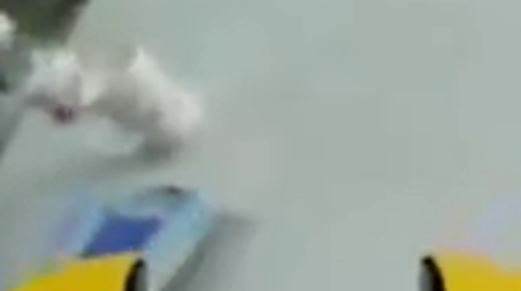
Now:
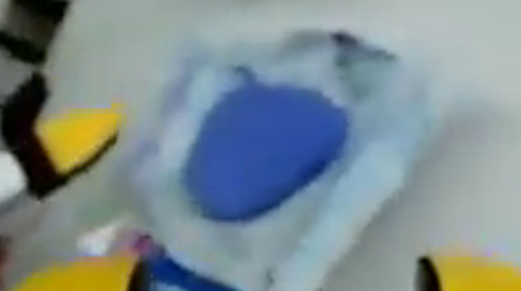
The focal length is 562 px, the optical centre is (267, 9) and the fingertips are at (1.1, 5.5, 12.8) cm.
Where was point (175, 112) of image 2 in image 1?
[66, 240]
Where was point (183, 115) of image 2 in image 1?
[71, 241]
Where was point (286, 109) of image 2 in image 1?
[138, 239]
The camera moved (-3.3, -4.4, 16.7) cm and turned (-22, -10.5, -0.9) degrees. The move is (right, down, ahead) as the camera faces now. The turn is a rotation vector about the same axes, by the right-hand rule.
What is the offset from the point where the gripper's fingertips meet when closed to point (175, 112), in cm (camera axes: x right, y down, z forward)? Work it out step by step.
Match in image 1: (66, 240)
Lens distortion: too large to triangulate
Depth ≈ 32.5 cm
Right of the camera ≈ -5.4 cm
Down from the camera ≈ 6.1 cm
From the fingertips = (right, down, depth) − fingertips = (-5.4, 6.1, 32.5) − (1.1, 5.5, 12.8) = (-6.5, 0.6, 19.7) cm
Between the fingers? no
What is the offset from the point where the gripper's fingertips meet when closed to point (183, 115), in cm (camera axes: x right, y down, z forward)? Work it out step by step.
Match in image 1: (71, 241)
Lens distortion: too large to triangulate
Depth ≈ 32.0 cm
Right of the camera ≈ -4.9 cm
Down from the camera ≈ 6.2 cm
From the fingertips = (right, down, depth) − fingertips = (-4.9, 6.2, 32.0) − (1.1, 5.5, 12.8) = (-6.0, 0.7, 19.2) cm
Between the fingers? no
